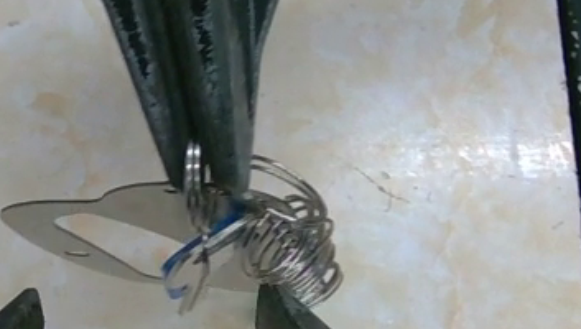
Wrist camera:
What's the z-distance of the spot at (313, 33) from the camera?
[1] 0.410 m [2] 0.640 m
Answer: 1
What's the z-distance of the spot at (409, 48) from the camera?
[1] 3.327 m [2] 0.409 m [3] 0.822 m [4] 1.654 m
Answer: 2
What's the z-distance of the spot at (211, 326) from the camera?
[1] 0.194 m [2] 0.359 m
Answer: 2
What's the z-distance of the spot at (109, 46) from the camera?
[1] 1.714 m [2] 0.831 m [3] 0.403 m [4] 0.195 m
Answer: 3
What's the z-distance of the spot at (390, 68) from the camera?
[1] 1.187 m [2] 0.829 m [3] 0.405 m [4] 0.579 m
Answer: 3
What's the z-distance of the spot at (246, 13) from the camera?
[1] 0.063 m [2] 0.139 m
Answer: 2
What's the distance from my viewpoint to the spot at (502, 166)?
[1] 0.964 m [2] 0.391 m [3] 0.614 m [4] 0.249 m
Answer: 2
